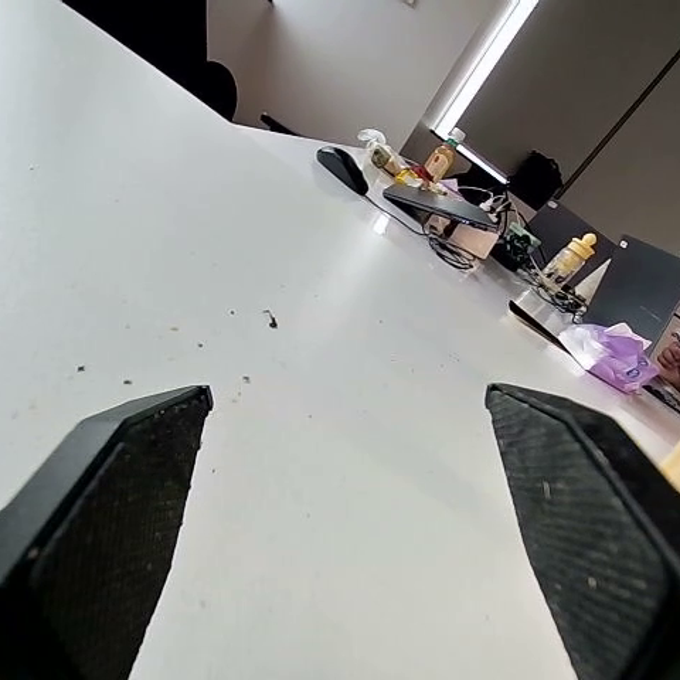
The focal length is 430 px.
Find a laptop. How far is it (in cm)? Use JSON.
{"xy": [645, 284], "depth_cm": 91.5}
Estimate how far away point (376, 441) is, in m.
0.204
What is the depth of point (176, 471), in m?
0.085
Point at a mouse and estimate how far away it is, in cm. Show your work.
Pixel: (333, 159)
Endpoints: (323, 148), (369, 188)
Size in the image = √((369 - 323)² + (188 - 148)²) = 61 px
Physical size ≈ 9.6 cm
Distance = focal length · physical size / size in the image = 430 · 9.6 / 61 = 67.7 cm
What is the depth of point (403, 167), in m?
1.196
